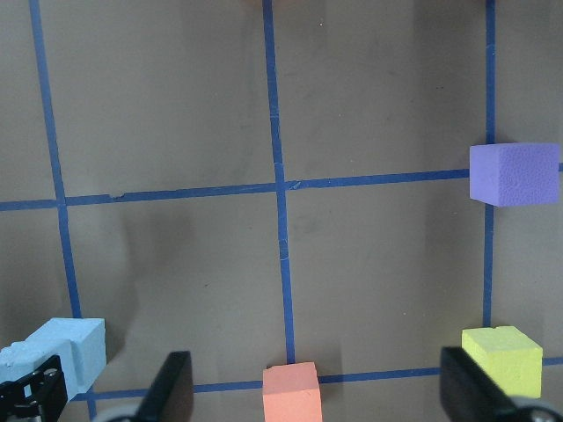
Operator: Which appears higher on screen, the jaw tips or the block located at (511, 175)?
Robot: The block located at (511, 175).
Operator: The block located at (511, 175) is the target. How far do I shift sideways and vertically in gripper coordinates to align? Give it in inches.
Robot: 8.3 inches to the right and 2.6 inches up.
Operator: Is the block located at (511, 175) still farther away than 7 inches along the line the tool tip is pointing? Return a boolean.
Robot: True
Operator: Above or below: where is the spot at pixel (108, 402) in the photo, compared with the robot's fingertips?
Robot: Below.
